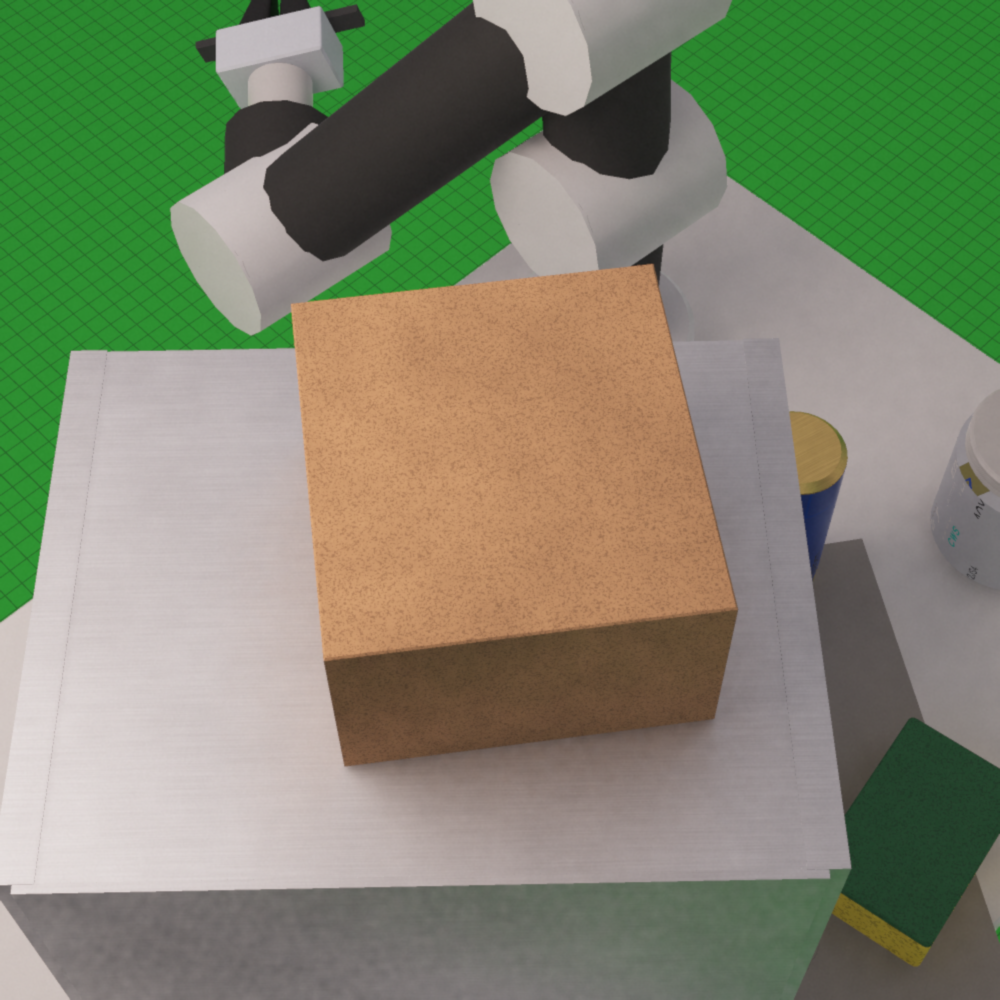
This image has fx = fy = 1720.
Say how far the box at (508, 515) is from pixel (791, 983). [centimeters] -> Measured point to point, the box at (508, 515) and pixel (791, 983) are 27.8 centimeters apart.
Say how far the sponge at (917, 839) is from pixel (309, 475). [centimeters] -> Measured point to point, the sponge at (917, 839) and pixel (309, 475) are 41.5 centimeters apart.
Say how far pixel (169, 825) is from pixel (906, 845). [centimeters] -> Measured point to point, pixel (169, 825) and pixel (906, 845) are 40.3 centimeters apart.
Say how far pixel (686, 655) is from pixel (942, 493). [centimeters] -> Measured point to point, pixel (686, 655) and pixel (942, 493) are 41.3 centimeters apart.
